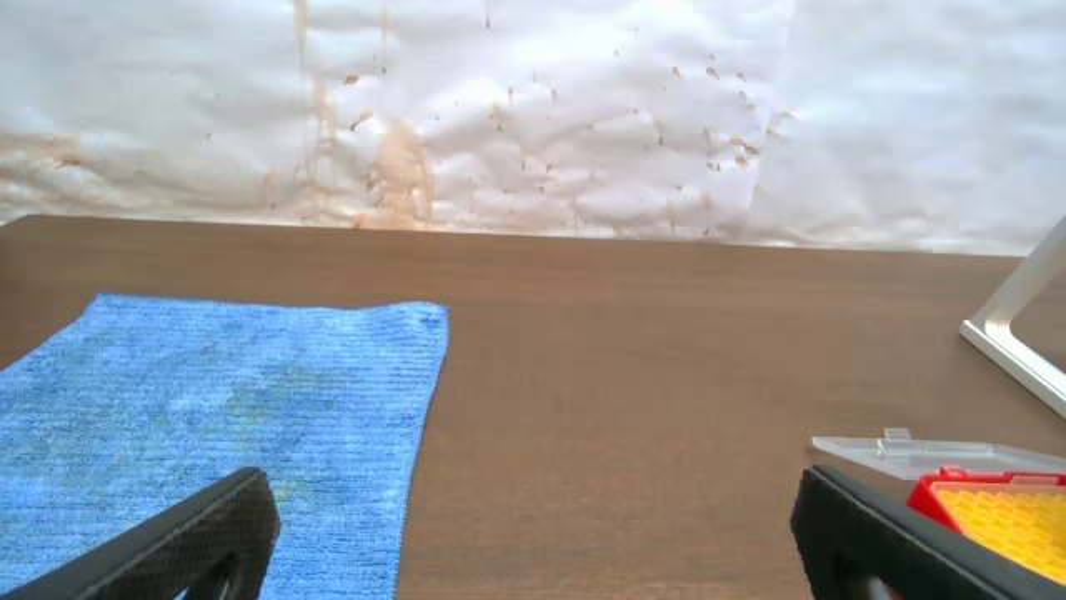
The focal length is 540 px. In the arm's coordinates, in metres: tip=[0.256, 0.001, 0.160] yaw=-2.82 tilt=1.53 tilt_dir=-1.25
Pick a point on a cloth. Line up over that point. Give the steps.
Cloth: pixel (199, 415)
Spot straight below the gripper: below the image
Error right in the image ≈ -0.207 m
Error up in the image ≈ 0.181 m
Image right, in the arm's axes = (cos(yaw), sin(yaw)) = (cos(-2.82), sin(-2.82)) = (-0.949, -0.316)
Image up, in the arm's axes = (-sin(yaw), cos(yaw)) = (0.316, -0.949)
Move = error right × image right + error up × image up = -0.207 × (-0.949, -0.316) + 0.181 × (0.316, -0.949) = (0.254, -0.106) m
New position = tip + move = (0.256, 0.001) + (0.254, -0.106) = (0.510, -0.105) m
Length of the move = √(0.254² + (-0.106)²) = 0.275 m
Lined up before moving (within 0.02 m)? 0.275 ≥ 0.02, so no
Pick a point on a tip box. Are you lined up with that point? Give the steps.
Tip box: pixel (1000, 510)
Spot straight below the gripper: below the image
Error right in the image ≈ 0.237 m
Error up in the image ≈ 0.128 m
Image right, in the arm's axes = (cos(yaw), sin(yaw)) = (cos(-2.82), sin(-2.82)) = (-0.949, -0.316)
Image up, in the arm's axes = (-sin(yaw), cos(yaw)) = (0.316, -0.949)
Move = error right × image right + error up × image up = 0.237 × (-0.949, -0.316) + 0.128 × (0.316, -0.949) = (-0.184, -0.196) m
New position = tip + move = (0.256, 0.001) + (-0.184, -0.196) = (0.072, -0.195) m
Length of the move = √((-0.184)² + (-0.196)²) = 0.269 m
Lined up (within 0.02 m)? 0.269 ≥ 0.02, so no
